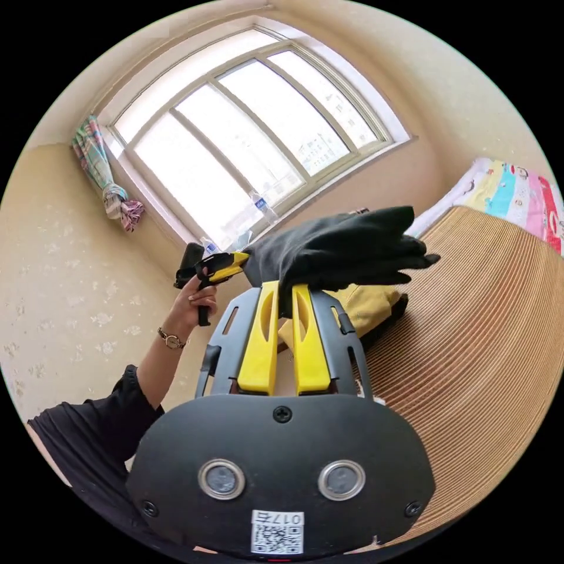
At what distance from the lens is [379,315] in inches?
14.81

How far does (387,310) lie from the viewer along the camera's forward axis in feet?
1.215
